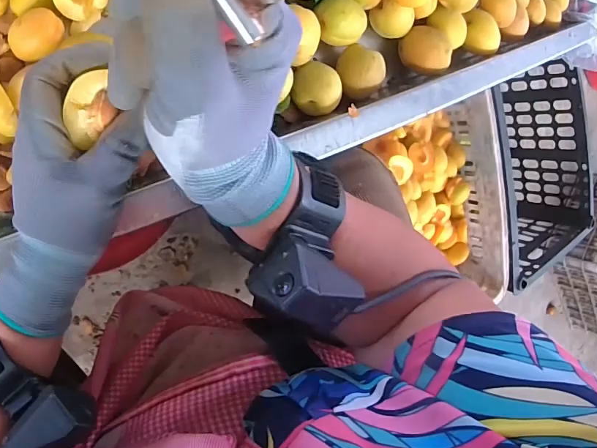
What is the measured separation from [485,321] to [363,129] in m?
0.18

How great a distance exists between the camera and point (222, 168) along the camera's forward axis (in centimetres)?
19.2

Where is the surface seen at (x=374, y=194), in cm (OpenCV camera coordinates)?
(6.0, -2.2, 35.4)

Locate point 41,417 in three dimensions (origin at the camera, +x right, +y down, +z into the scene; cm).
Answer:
(-13.5, 11.6, 20.8)

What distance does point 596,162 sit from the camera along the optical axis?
140.7cm

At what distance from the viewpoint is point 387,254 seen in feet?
0.92

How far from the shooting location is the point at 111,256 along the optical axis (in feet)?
1.53

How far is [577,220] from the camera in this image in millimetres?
894

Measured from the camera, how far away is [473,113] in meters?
0.69

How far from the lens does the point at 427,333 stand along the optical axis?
27.1 centimetres

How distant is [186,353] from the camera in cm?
40.4

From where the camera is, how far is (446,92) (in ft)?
1.27

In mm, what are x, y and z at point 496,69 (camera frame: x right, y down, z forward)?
(212, -147, 415)
